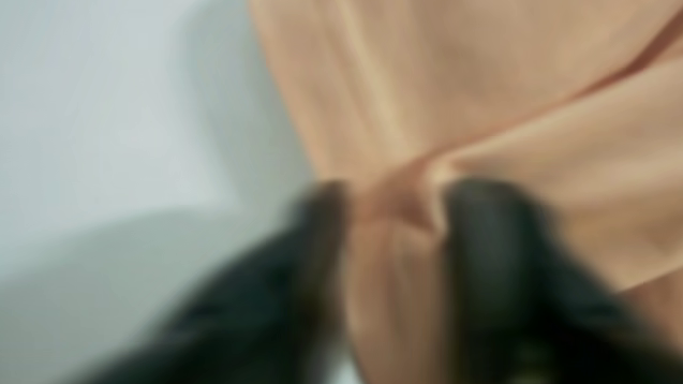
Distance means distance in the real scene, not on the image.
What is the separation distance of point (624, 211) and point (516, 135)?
0.028 metres

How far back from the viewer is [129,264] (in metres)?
0.167

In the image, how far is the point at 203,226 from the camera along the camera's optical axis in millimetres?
159

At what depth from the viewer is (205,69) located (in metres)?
0.152

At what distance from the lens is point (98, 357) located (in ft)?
0.575

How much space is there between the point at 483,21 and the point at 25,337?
0.157 meters

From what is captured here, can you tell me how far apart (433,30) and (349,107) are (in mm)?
25

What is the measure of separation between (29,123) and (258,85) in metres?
0.066

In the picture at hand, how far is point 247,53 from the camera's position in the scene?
148 millimetres

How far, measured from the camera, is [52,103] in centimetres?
16.5

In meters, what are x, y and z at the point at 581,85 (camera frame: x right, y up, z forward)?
(0.053, 0.023, 0.124)

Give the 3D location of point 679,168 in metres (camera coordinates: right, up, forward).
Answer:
(0.070, 0.005, 0.114)

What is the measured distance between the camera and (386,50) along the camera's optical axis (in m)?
0.130

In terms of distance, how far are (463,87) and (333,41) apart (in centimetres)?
3.0

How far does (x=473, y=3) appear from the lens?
125 millimetres

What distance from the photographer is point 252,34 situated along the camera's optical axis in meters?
0.147

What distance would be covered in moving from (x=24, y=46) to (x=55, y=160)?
2.9 cm

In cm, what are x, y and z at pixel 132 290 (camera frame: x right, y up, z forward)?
(-5.7, -2.8, 16.8)
